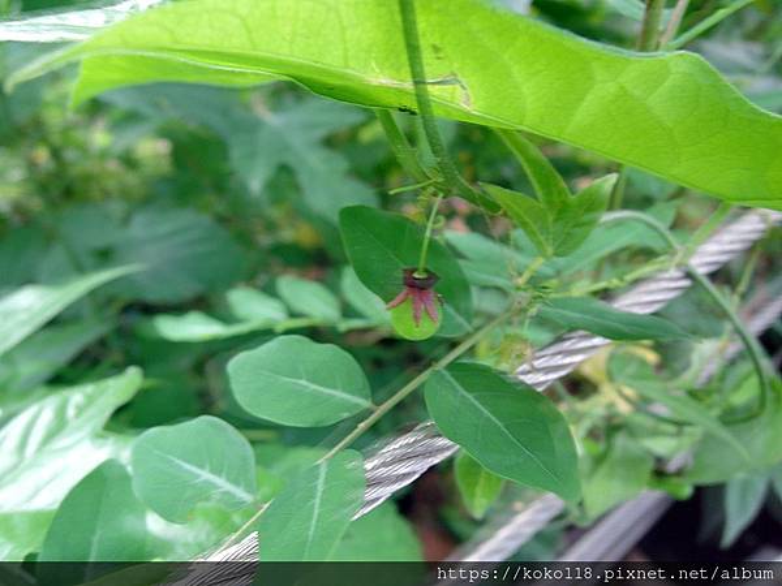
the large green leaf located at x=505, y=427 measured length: 34 mm
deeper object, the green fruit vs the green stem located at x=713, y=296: The green stem
